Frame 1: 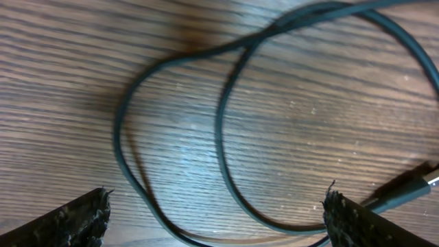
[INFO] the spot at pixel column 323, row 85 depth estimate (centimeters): 11.3
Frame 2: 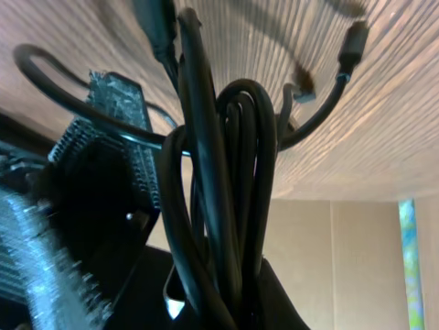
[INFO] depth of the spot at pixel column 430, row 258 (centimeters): 73.3
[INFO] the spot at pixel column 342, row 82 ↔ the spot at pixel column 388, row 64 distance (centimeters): 3.2
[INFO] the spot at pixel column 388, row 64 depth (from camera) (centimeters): 19.0
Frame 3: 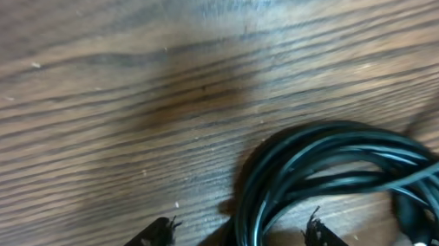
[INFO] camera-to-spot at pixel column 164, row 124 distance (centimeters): 13.3
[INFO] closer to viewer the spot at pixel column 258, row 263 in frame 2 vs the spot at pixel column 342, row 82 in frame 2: spot at pixel column 258, row 263 in frame 2
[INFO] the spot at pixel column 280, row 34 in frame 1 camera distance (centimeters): 10.2
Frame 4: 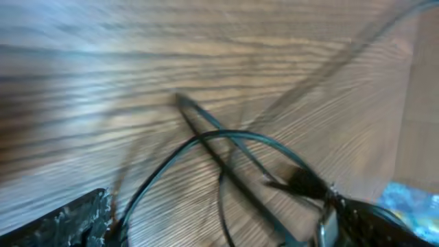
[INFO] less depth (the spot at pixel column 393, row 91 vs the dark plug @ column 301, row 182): dark plug @ column 301, row 182
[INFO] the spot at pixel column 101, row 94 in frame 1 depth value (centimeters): 11.0
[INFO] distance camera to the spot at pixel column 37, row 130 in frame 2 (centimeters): 36.2
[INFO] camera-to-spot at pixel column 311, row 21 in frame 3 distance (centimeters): 12.2
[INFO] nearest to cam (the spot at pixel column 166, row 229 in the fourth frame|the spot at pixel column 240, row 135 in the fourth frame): spot at pixel column 166, row 229 in the fourth frame
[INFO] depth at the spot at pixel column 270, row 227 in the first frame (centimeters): 14.8
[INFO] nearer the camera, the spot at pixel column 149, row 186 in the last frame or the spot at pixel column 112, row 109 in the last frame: spot at pixel column 112, row 109 in the last frame
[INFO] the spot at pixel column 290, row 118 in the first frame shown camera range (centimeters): 12.0
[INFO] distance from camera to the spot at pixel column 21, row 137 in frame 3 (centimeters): 13.5
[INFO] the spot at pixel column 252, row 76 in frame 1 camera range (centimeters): 11.0
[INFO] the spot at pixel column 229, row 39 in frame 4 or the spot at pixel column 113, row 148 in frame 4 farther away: spot at pixel column 229, row 39 in frame 4
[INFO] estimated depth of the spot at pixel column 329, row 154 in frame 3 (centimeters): 12.4
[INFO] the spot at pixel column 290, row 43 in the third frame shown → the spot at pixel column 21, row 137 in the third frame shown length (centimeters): 12.9
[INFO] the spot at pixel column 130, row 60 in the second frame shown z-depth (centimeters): 20.9
